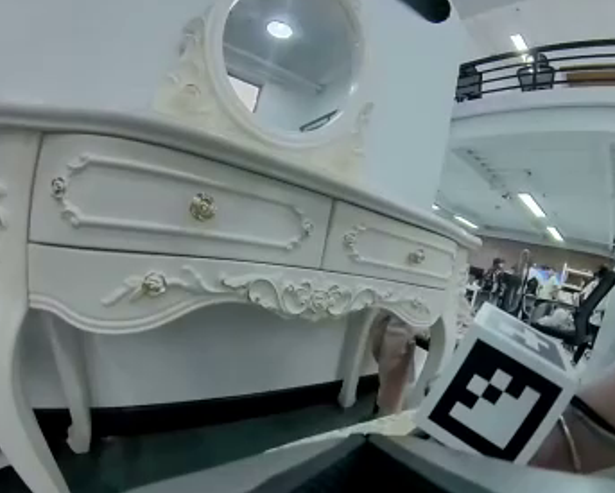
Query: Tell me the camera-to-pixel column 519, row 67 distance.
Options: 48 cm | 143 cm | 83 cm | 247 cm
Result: 247 cm
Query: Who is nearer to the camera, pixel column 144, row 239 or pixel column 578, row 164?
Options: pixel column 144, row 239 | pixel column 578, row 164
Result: pixel column 144, row 239
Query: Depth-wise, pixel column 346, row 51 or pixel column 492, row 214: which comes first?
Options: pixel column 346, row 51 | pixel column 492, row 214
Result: pixel column 346, row 51
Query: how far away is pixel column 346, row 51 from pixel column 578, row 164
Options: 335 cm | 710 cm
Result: 335 cm
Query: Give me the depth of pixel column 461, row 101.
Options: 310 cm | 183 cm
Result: 310 cm
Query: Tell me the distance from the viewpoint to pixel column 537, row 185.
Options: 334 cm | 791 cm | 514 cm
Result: 334 cm
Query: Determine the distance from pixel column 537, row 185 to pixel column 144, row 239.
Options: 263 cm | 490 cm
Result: 490 cm
